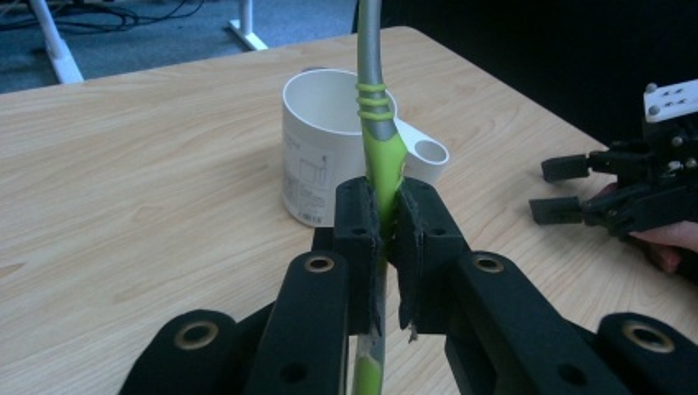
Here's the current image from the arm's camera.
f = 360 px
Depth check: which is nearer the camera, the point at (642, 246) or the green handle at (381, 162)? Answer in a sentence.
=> The closer one is the green handle at (381, 162).
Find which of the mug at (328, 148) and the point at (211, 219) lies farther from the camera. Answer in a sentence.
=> I think the point at (211, 219).
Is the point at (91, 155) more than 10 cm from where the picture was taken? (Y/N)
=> Y.
